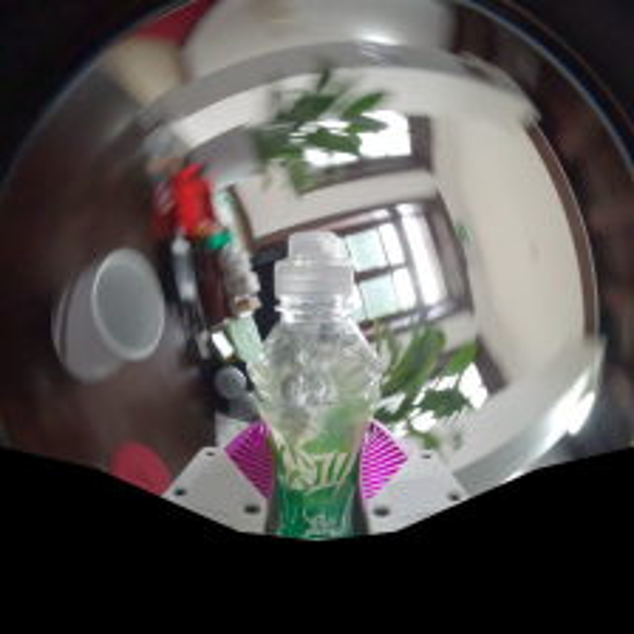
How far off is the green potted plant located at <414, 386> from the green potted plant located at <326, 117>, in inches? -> Around 27.1 inches
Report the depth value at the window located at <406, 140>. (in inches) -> Around 107.3 inches
